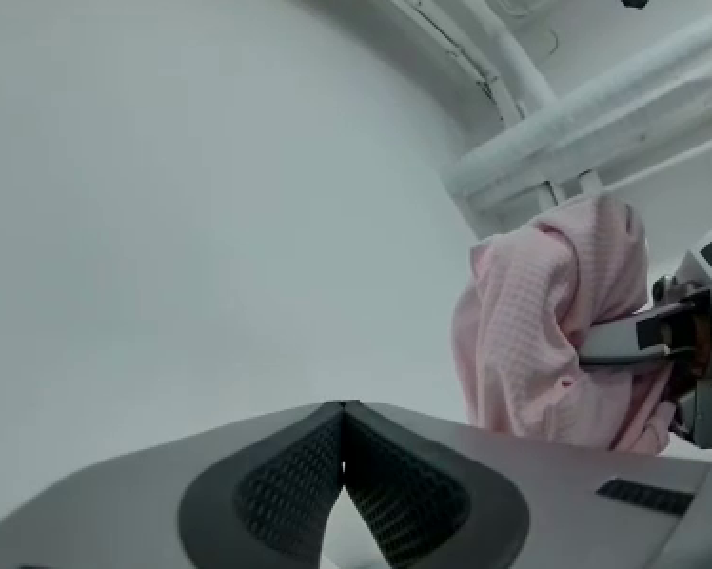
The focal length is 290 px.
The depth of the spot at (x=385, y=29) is 1279 mm.
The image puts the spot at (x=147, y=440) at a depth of 383 mm.
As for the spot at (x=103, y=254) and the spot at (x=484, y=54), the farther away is the spot at (x=484, y=54).
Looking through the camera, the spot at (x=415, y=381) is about 788 mm away.
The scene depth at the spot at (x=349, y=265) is 730 mm.
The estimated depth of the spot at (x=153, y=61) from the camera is 488 mm.
